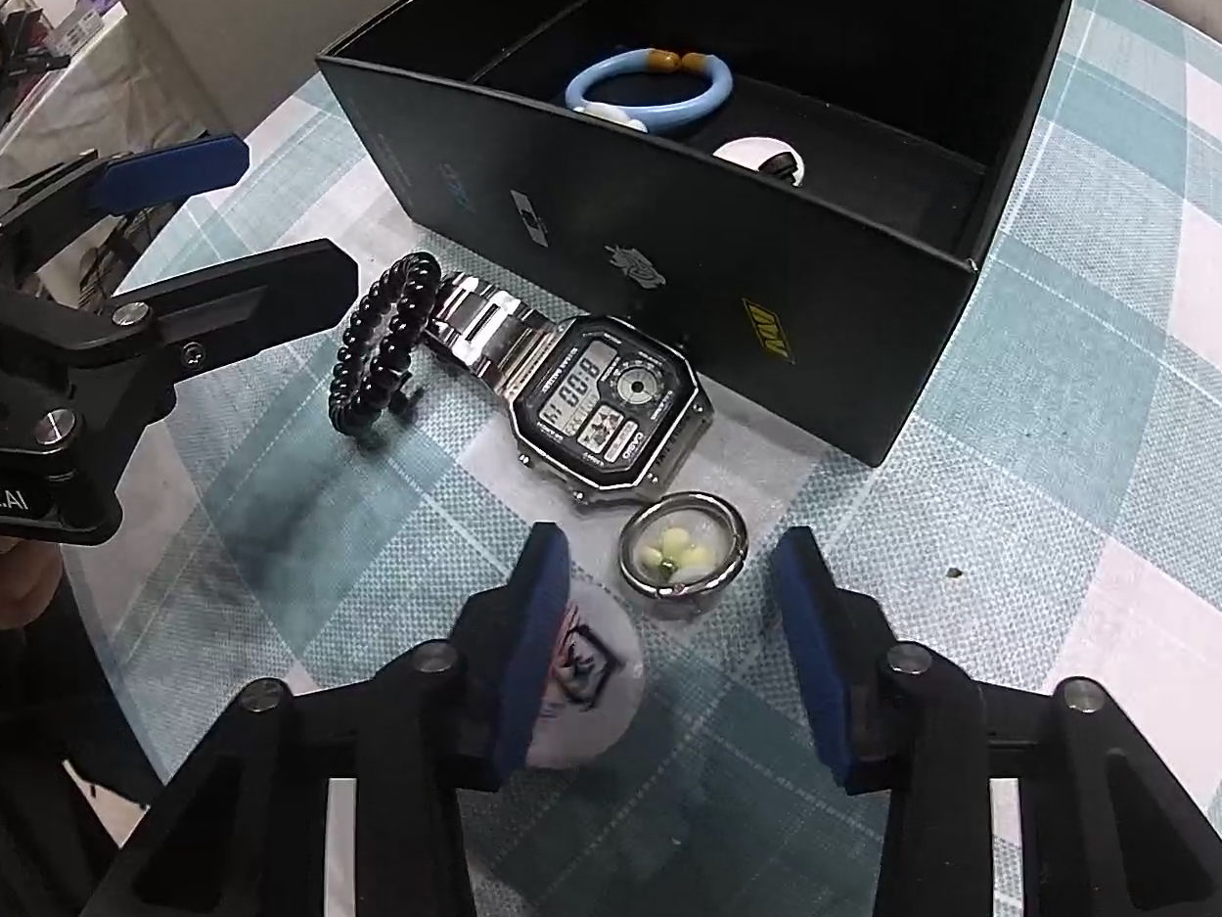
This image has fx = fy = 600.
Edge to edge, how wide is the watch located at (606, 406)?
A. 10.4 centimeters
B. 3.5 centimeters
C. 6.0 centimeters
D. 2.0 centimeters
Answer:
B. 3.5 centimeters
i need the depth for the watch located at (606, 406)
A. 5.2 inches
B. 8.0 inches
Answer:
A. 5.2 inches
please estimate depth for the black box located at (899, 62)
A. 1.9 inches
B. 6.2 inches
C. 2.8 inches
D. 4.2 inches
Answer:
B. 6.2 inches
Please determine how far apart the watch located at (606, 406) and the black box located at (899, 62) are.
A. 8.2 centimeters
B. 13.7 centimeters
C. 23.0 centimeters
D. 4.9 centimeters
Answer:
B. 13.7 centimeters
